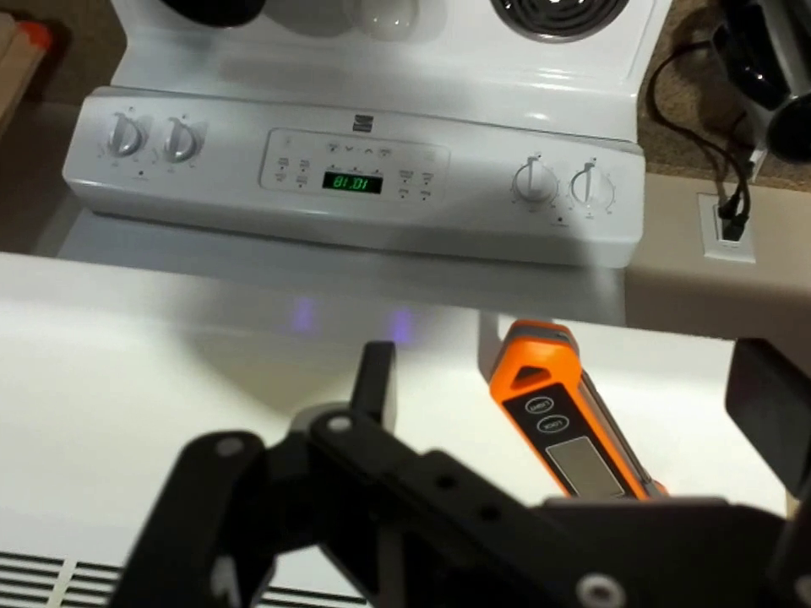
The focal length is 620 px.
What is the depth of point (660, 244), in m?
0.900
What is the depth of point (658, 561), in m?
0.085
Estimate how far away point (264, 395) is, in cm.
30.7
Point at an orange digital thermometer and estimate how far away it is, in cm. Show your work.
Location: (543, 391)
Edges: (530, 444), (602, 401)
Size in pixels = √((602 - 530)² + (444 - 401)²) = 84 px
Real size ≈ 3.7 cm
Depth = focal length · real size / size in pixels = 620 · 3.7 / 84 = 27.3 cm
